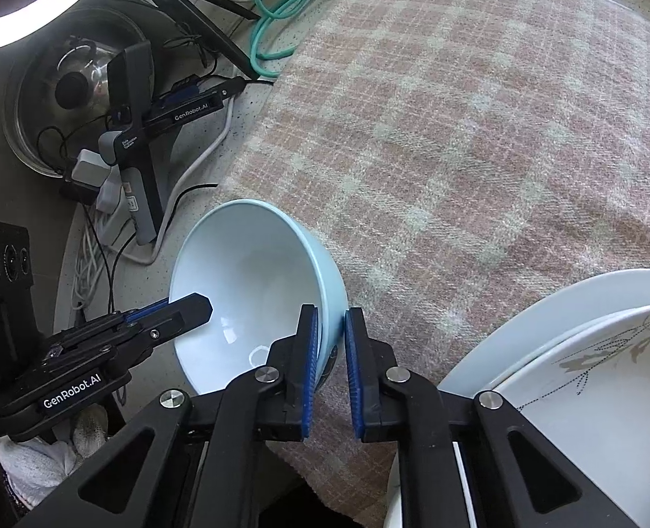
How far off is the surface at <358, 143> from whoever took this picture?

That's 18.2 centimetres.

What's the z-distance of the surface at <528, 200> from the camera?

Maybe 12.6 centimetres.

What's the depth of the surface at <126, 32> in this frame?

Its depth is about 33.9 centimetres.

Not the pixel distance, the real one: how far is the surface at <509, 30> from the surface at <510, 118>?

My estimate is 7.6 centimetres.

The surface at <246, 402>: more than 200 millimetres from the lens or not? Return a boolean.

False

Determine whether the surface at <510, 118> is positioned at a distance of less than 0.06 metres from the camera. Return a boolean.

False

